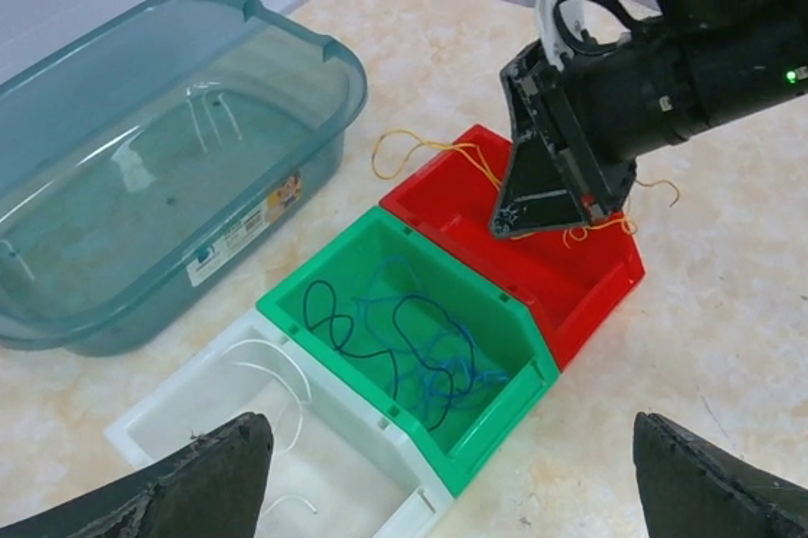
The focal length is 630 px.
Q: Which of the labelled teal container @ (66,210) and the white bin @ (356,496) is at the greater distance from the camera?
A: The labelled teal container.
Q: What is the longest measurement of the green plastic bin @ (424,337), in cm?
A: About 18.2 centimeters.
Q: How far would I have to move to get from the white bin @ (356,496) to the green plastic bin @ (424,337) in a straight line, in cm?
A: About 13.4 centimeters.
